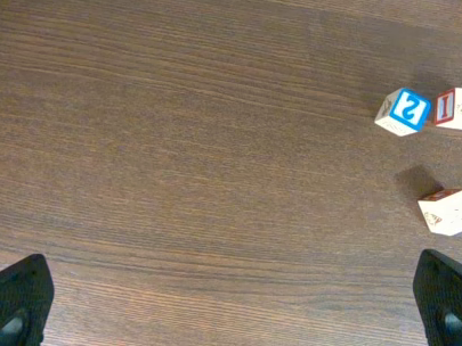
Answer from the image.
> Estimate depth: the small pale natural-wood alphabet cube @ (446,207). Report lengths in inches.
12.1
> The small pale natural-wood alphabet cube @ (446,207), relative to the gripper: left side or right side?
right
